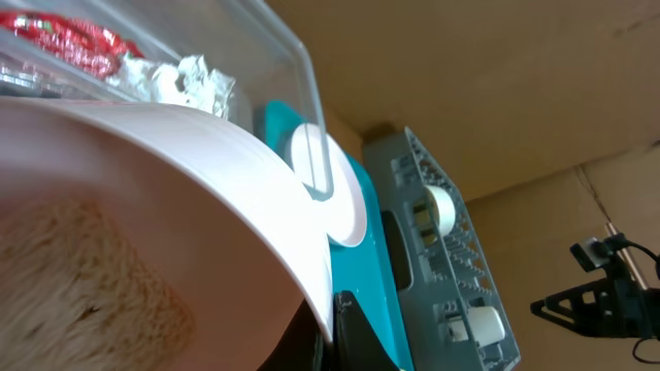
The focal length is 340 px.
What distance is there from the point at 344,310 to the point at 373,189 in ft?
1.849

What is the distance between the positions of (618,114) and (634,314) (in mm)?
668

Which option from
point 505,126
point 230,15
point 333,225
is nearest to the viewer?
point 230,15

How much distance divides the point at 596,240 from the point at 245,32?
1.720 feet

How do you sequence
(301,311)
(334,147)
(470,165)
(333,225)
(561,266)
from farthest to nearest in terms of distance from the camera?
(561,266) > (470,165) > (334,147) > (333,225) > (301,311)

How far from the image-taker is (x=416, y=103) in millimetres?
682

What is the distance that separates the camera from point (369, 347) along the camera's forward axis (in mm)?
62

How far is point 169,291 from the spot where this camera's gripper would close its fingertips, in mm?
70

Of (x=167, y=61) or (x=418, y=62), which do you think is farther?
(x=418, y=62)

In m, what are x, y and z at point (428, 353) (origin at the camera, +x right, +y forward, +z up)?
(0.157, 0.536, -0.270)

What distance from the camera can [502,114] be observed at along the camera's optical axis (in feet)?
2.500

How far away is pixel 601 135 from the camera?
922 mm

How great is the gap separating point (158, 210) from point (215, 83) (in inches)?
9.28

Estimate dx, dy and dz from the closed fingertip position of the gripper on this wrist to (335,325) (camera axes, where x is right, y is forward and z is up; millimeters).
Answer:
(2, -20, 2)

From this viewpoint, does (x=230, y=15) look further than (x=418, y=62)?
No

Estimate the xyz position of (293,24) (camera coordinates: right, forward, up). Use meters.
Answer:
(-0.055, 0.490, 0.239)

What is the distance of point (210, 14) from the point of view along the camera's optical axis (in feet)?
0.960

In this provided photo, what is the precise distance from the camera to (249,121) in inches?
15.35

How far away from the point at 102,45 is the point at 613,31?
76.6cm

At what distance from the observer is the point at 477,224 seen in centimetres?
122.0

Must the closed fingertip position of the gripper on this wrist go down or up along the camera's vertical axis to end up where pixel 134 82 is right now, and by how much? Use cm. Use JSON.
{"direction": "up", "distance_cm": 10.4}

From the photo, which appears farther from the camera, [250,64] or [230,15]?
[250,64]

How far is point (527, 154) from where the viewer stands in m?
0.954

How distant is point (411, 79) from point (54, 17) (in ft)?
1.730

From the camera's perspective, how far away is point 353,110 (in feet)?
2.208

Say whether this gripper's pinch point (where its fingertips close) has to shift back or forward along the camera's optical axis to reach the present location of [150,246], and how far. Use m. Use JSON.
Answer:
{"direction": "forward", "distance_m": 0.029}

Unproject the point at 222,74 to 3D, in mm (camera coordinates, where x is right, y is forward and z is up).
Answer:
(-110, 339, 114)
